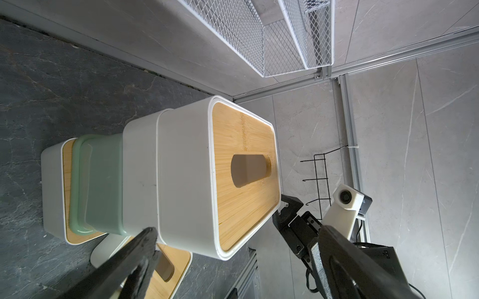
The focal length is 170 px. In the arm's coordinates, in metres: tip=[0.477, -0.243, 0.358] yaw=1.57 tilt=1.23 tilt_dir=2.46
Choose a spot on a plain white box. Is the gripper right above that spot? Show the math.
Plain white box: pixel (139, 176)
Going straight down, the gripper lands at: (69, 222)
Gap right in the image ≈ 0.000 m
Gap up in the image ≈ 0.042 m
Image right, in the arm's axes = (cos(yaw), sin(yaw)) = (cos(1.57), sin(1.57)) = (0.001, 1.000)
Image up, in the arm's axes = (-sin(yaw), cos(yaw)) = (-1.000, 0.001)
Move = gap right × image right + gap up × image up = 0.000 × (0.001, 1.000) + 0.042 × (-1.000, 0.001) = (-0.042, 0.000) m
Goal = tip + move = (0.477, -0.243) + (-0.042, 0.000) = (0.435, -0.243) m
Length of the move = √((-0.042)² + 0.000²) = 0.042 m
Lined up (within 0.02 m)? 0.042 ≥ 0.02, so no
